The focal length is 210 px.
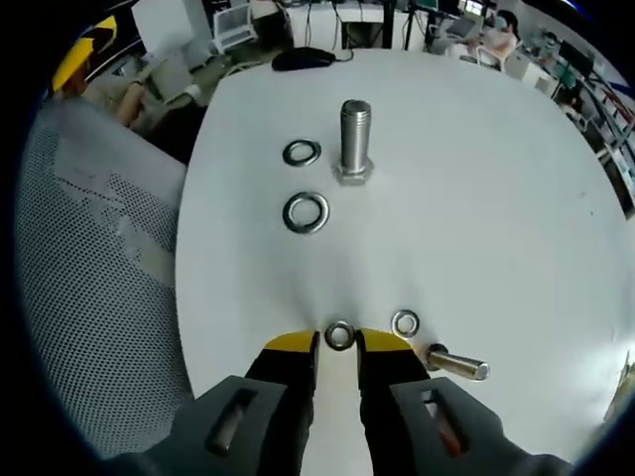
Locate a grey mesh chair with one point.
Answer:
[89,248]

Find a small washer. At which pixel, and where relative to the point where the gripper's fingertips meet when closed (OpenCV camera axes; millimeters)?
[339, 335], offset (-6, 7, -5)

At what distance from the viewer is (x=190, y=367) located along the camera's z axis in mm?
114

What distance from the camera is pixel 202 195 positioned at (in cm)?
17.4

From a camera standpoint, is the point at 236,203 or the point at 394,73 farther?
the point at 394,73

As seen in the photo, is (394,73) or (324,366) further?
(394,73)

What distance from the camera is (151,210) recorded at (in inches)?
6.11

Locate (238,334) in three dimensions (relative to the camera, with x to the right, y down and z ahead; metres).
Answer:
(-0.064, 0.068, 0.125)

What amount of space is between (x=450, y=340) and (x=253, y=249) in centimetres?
15.6

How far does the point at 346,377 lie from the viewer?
0.366 feet

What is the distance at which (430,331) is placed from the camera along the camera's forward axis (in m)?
0.119

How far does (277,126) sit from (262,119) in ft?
0.099

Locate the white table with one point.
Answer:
[496,198]

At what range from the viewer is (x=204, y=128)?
0.730ft

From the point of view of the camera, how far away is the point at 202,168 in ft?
0.623

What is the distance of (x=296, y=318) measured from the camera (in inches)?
5.05

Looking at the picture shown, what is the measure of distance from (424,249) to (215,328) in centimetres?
16.2

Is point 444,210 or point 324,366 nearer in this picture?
point 324,366

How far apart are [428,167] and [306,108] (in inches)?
6.03

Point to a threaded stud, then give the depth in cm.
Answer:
(354, 139), 12.6 cm

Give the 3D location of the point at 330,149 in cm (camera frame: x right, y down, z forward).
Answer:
(0.0, -8.1, 18.2)
